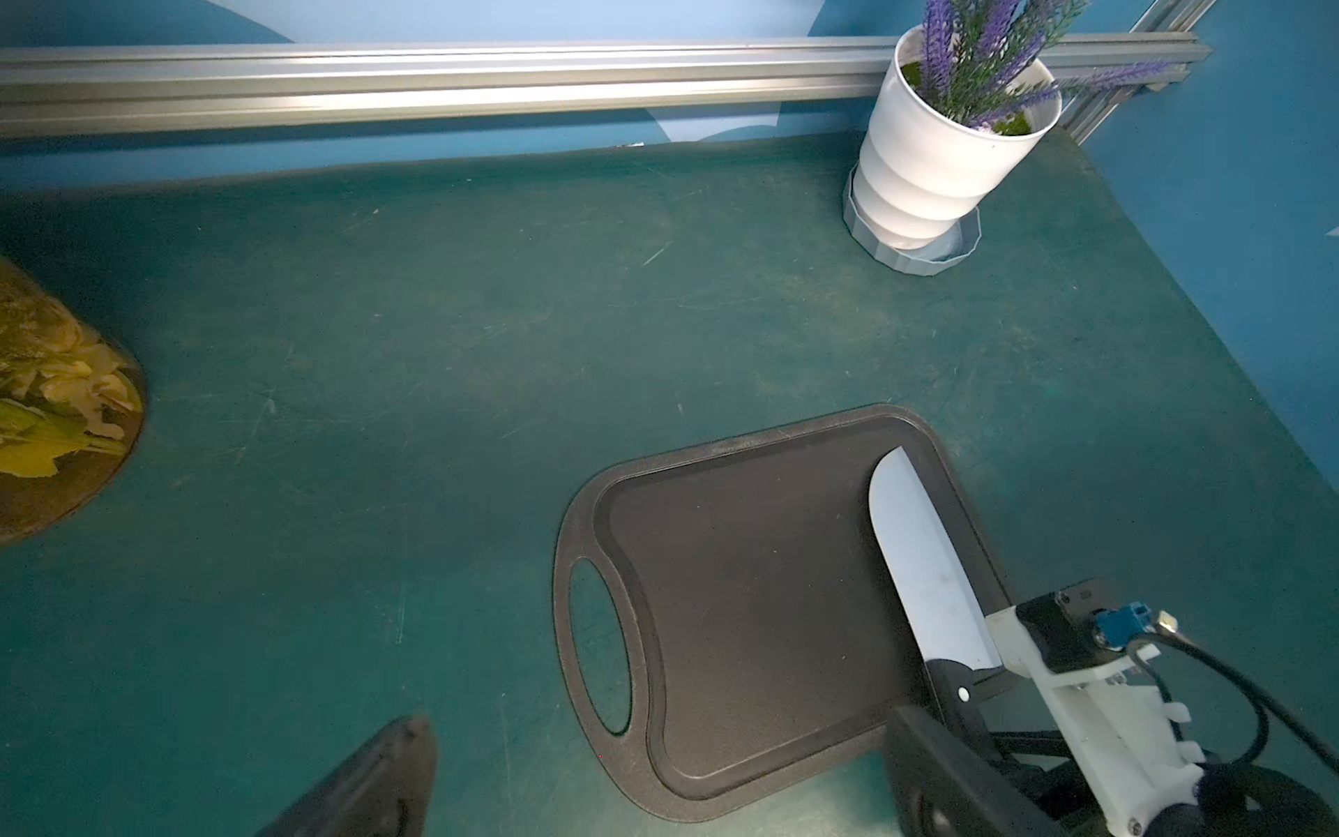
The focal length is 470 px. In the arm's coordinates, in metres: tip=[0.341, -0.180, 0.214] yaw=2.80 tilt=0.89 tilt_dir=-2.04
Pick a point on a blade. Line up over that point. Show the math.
Blade: pixel (921, 565)
Going straight down, the gripper lands at: (608, 677)
Error right in the image ≈ 0.209 m
Error up in the image ≈ 0.064 m
Image right, in the arm's axes = (cos(yaw), sin(yaw)) = (cos(2.80), sin(2.80)) = (-0.942, 0.335)
Image up, in the arm's axes = (-sin(yaw), cos(yaw)) = (-0.335, -0.942)
Move = error right × image right + error up × image up = 0.209 × (-0.942, 0.335) + 0.064 × (-0.335, -0.942) = (-0.218, 0.010) m
Goal = tip + move = (0.341, -0.180) + (-0.218, 0.010) = (0.123, -0.170) m
Length of the move = √((-0.218)² + 0.010²) = 0.218 m
Already lined up (within 0.02 m)? 0.218 ≥ 0.02, so no
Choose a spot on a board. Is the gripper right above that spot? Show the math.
Board: pixel (754, 616)
Going straight down, the gripper lands at: (608, 677)
Error right in the image ≈ 0.090 m
Error up in the image ≈ 0.032 m
Image right, in the arm's axes = (cos(yaw), sin(yaw)) = (cos(2.80), sin(2.80)) = (-0.942, 0.335)
Image up, in the arm's axes = (-sin(yaw), cos(yaw)) = (-0.335, -0.942)
Move = error right × image right + error up × image up = 0.090 × (-0.942, 0.335) + 0.032 × (-0.335, -0.942) = (-0.096, 0.000) m
Goal = tip + move = (0.341, -0.180) + (-0.096, 0.000) = (0.245, -0.180) m
Length of the move = √((-0.096)² + 0.000²) = 0.096 m
Lined up (within 0.02 m)? 0.096 ≥ 0.02, so no
